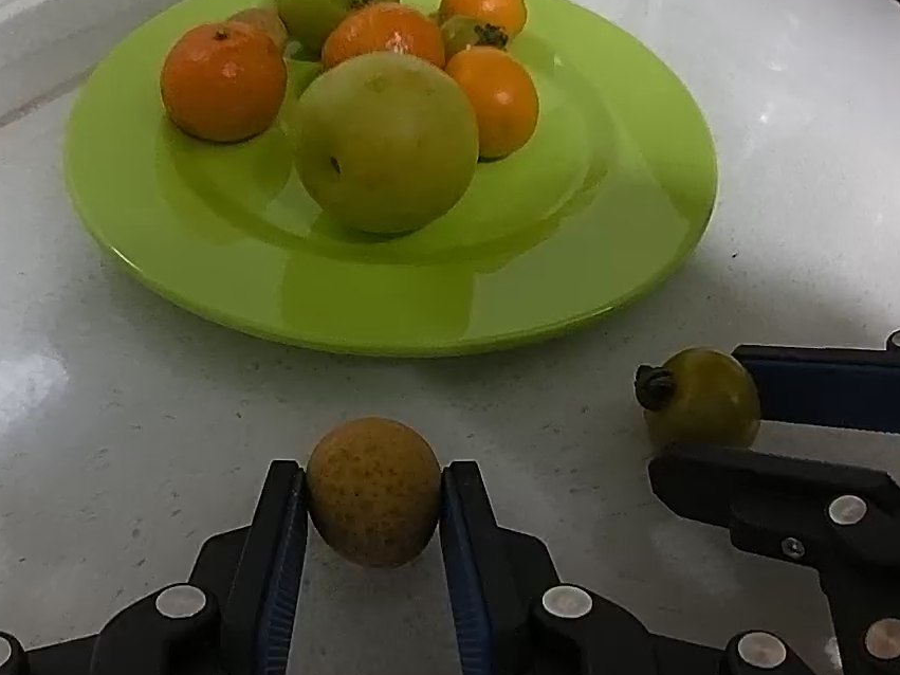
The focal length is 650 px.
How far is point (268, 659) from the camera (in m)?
0.07
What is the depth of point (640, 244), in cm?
17.1
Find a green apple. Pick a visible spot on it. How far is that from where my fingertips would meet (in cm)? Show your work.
Where the fingertips would meet: at (371, 485), depth: about 13.1 cm
Green apple: at (382, 133), depth: about 15.3 cm
Forward = object depth - fingertip depth = 15.3 - 13.1 = 2.2 cm
Right of the fingertips: about 0.3 cm
Down from the fingertips: about -7.9 cm
Total distance = sqrt(forward^2 + right^2 + down^2) = sqrt(2.2^2 + 0.3^2 + (-7.9)^2) = 8.2 cm
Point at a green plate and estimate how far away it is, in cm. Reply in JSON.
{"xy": [565, 230], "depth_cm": 18.4}
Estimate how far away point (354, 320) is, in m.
0.15
